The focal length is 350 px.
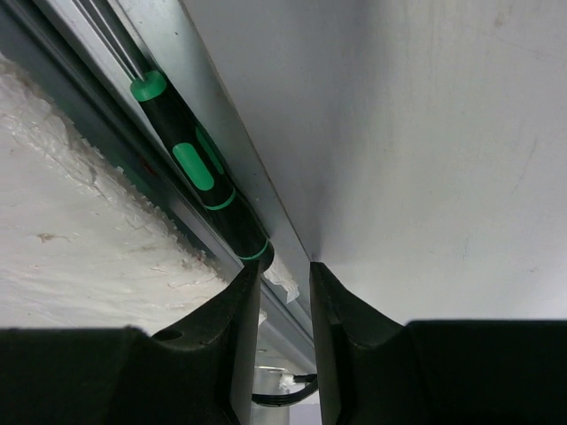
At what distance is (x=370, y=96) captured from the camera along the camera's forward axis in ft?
0.256

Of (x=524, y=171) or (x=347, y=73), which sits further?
(x=524, y=171)

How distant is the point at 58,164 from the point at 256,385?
0.218 meters

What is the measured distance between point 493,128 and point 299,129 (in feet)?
0.157

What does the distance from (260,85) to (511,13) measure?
0.049 meters

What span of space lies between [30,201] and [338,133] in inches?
3.57

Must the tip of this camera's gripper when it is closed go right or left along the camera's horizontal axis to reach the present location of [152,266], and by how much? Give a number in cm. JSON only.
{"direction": "left", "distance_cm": 5.2}

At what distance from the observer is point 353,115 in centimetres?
8.3

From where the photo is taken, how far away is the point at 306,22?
0.212ft

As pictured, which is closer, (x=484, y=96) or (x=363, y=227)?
(x=484, y=96)

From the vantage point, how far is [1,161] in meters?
0.087

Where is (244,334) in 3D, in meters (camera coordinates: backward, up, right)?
(-0.094, -0.032, -0.012)

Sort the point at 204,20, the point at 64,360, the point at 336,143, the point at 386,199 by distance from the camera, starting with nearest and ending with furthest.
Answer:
the point at 64,360 < the point at 204,20 < the point at 336,143 < the point at 386,199

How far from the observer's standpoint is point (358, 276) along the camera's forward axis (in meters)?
0.163

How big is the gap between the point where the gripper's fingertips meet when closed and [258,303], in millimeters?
21

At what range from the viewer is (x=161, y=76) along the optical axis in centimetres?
8.3

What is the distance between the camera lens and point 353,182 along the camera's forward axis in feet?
0.343

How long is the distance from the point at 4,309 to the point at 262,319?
0.139 metres

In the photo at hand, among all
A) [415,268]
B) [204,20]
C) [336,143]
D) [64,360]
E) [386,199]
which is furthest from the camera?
[415,268]

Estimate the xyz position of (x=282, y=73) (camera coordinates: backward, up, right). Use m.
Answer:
(-0.074, 0.030, -0.001)

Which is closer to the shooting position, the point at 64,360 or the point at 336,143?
the point at 64,360

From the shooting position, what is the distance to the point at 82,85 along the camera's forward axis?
0.282ft

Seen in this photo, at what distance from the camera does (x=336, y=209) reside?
11.6 cm

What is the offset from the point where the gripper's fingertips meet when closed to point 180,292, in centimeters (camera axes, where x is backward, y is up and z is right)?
(-1.1, -1.2, -4.7)

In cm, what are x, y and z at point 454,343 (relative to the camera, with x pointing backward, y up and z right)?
(-3.3, -1.2, 1.6)

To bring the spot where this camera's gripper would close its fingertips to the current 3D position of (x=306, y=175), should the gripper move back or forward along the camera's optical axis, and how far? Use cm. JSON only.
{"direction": "back", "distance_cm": 4.7}

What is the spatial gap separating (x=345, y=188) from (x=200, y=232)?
62mm
